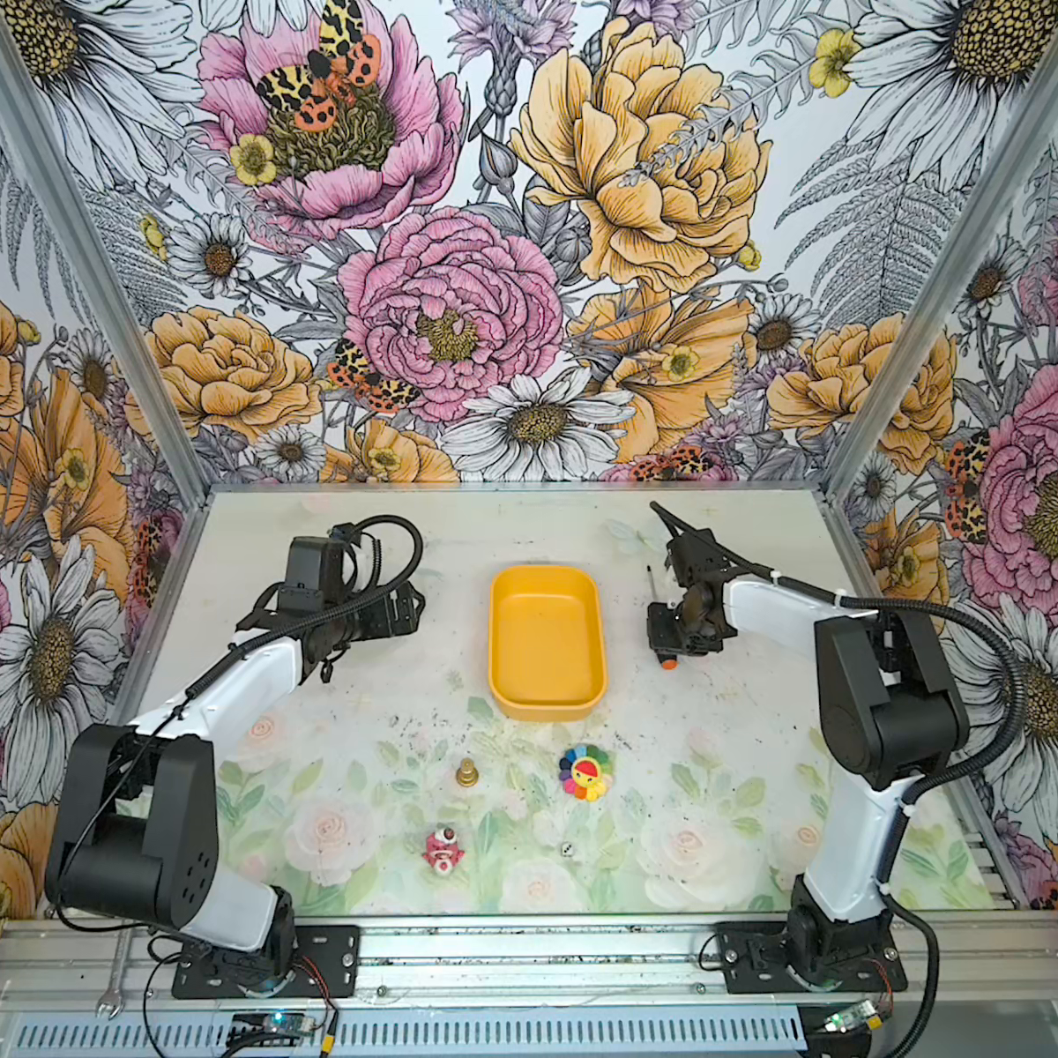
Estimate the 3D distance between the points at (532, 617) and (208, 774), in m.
0.64
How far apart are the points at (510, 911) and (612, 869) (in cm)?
13.4
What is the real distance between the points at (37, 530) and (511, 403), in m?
0.71
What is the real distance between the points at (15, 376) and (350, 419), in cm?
48.9
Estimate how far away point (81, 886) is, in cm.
44.3
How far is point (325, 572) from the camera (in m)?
0.73
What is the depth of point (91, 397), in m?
0.96
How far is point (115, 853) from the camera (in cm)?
44.4
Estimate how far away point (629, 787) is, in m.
0.89
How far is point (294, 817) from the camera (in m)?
0.86
